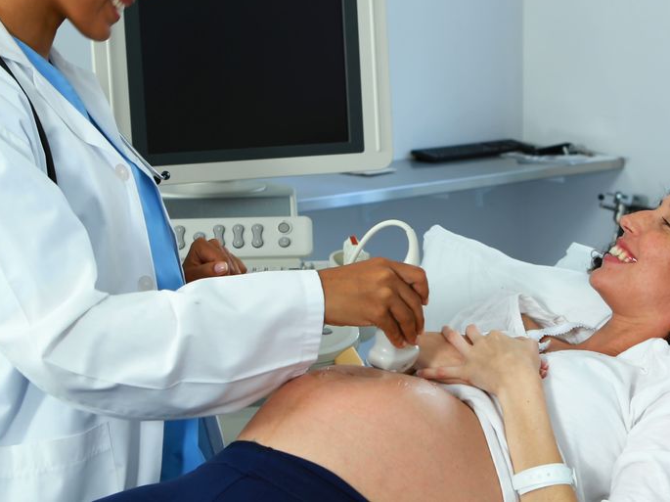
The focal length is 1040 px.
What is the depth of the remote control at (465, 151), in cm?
327.5
